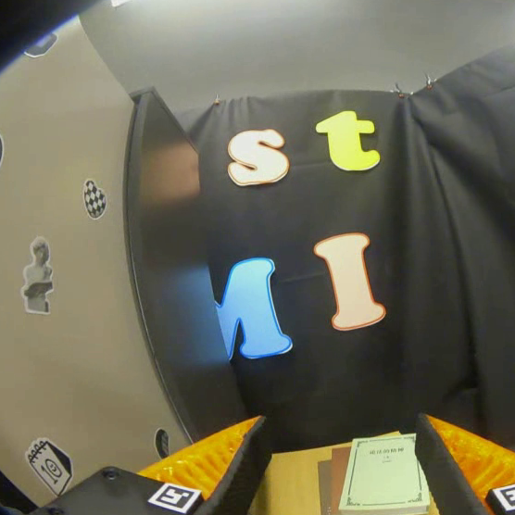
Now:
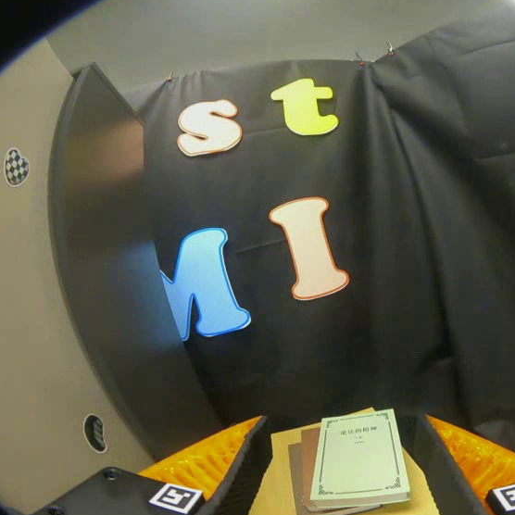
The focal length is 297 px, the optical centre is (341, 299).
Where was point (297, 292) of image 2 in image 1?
[337, 322]
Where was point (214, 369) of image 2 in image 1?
[255, 388]
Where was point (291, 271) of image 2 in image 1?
[332, 302]
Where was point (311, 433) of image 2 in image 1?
[342, 451]
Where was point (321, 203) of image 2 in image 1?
[363, 239]
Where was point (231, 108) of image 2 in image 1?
[278, 139]
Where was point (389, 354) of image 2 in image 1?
[419, 382]
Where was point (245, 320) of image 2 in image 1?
[287, 345]
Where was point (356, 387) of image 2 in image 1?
[385, 412]
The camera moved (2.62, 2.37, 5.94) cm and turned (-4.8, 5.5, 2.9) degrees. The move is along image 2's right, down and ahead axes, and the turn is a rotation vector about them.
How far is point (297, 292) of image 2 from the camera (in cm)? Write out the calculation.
In image 1: (337, 322)
Lens distortion: small
Without the rotation = (337, 322) rotated by (4.8, -5.5, -2.9) degrees = (309, 298)
Shift in x = 309 − 297 = 12 px
Pixels from centre = 309 − 341 = -32 px
Depth = (focal length × move right − pixels from centre × move ahead) / shift = (297 × 2.62 − (-32) × 5.94) / 12 = (778.14 − (-190.08)) / 12 = 968.22 / 12 = 80.7 cm
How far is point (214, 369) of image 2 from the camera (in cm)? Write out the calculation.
In image 1: (255, 388)
Lens distortion: too large to triangulate
Depth by eye ≈ 73.7 cm
